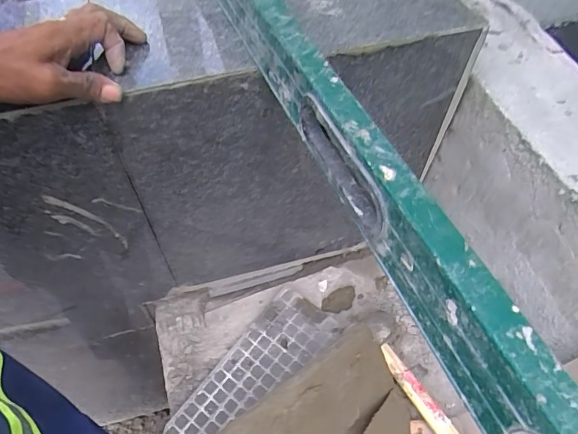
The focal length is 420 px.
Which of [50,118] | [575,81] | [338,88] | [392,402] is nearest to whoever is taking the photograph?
[338,88]

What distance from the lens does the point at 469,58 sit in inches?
20.29

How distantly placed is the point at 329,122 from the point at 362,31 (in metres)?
0.220

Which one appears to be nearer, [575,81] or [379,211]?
[379,211]

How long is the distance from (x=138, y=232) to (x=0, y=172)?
175 mm

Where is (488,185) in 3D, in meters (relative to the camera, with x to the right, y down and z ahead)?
(0.245, -0.036, 0.541)

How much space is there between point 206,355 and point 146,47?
47.0 centimetres

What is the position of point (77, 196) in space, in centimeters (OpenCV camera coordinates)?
(-24.3, -2.3, 46.2)

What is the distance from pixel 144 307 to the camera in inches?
27.45

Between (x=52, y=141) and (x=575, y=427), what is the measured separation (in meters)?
0.449

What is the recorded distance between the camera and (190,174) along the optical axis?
1.625 feet

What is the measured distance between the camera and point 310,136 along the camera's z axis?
1.111ft

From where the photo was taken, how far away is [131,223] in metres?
0.523

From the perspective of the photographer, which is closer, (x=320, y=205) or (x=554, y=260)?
(x=554, y=260)

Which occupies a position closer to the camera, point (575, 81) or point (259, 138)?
point (259, 138)

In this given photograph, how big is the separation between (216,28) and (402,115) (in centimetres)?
25.0

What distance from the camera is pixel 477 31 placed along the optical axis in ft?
1.604

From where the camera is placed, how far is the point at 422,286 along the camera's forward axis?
24.3 cm

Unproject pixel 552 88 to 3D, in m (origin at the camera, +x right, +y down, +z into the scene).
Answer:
(0.303, -0.146, 0.523)

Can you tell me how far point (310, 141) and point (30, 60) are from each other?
9.17 inches

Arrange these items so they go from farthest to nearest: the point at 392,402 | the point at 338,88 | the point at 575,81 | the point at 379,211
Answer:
the point at 392,402, the point at 575,81, the point at 338,88, the point at 379,211

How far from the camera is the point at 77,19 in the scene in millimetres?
367

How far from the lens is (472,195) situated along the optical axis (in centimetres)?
57.5
